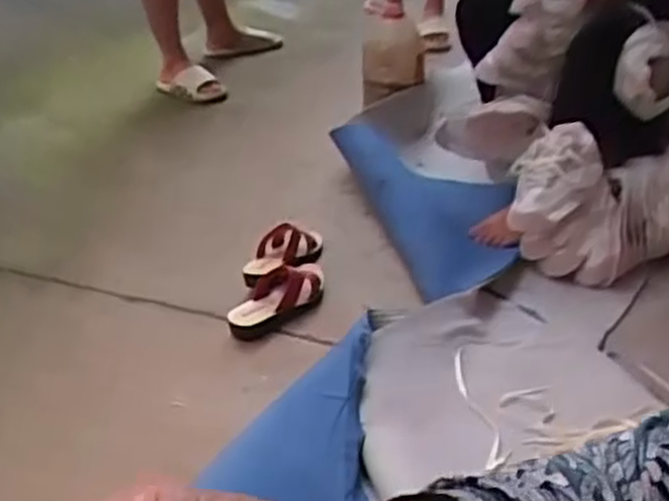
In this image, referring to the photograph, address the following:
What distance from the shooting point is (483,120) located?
5.624ft

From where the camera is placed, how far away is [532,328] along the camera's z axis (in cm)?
140.3

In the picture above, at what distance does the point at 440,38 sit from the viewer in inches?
107.72

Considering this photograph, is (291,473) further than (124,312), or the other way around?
(124,312)

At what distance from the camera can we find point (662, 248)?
1571 mm

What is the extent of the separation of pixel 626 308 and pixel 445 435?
1.648 feet

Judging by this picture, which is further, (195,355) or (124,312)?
(124,312)

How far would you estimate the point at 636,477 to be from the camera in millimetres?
377

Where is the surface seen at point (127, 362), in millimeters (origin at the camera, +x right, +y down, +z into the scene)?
(-384, 208, 1467)

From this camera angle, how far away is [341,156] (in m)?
2.084

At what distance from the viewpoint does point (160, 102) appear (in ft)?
8.796

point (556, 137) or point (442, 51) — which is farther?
point (442, 51)

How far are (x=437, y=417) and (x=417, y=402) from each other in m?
0.036

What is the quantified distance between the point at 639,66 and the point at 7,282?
1.328 meters

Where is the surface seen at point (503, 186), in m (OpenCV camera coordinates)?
(0.383, -0.145, 1.849)

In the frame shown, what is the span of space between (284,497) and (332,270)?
59.4cm

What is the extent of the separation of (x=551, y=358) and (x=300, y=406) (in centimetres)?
46.1

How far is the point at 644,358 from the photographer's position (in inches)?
54.82

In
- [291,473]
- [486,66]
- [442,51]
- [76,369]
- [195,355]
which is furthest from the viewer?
[442,51]

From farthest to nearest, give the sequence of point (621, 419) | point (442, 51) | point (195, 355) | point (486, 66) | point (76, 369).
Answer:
point (442, 51) → point (486, 66) → point (76, 369) → point (195, 355) → point (621, 419)

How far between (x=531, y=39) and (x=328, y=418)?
89.8cm

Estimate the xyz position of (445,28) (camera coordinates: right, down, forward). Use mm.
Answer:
(373, -748, 2735)

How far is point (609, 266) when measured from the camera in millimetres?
1531
